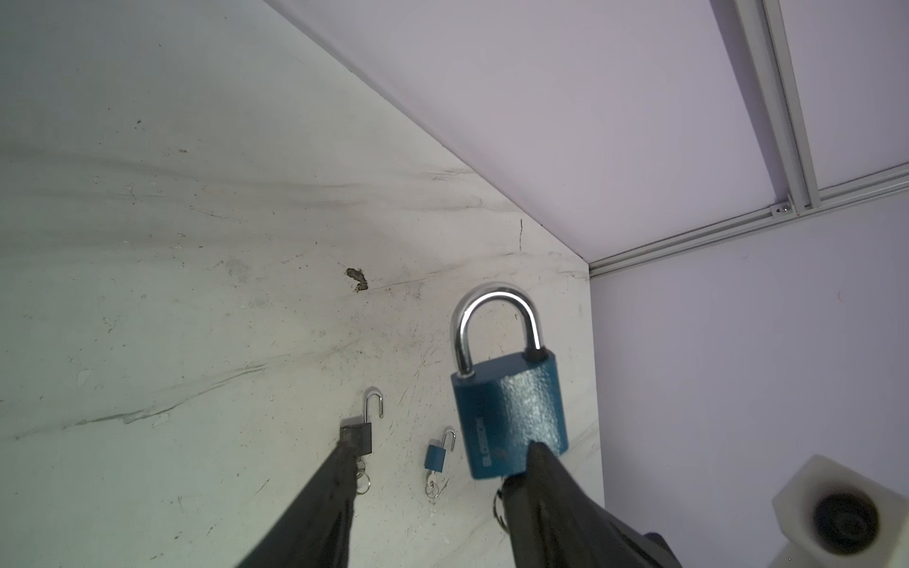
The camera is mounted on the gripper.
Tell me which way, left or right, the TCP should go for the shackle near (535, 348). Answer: right
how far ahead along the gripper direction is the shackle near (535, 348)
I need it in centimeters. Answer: 2.5 centimeters
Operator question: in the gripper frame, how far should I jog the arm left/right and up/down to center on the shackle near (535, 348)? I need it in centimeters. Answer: 3.1 centimeters right; 2.0 centimeters up
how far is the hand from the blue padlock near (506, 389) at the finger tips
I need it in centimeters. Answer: 2.9 centimeters
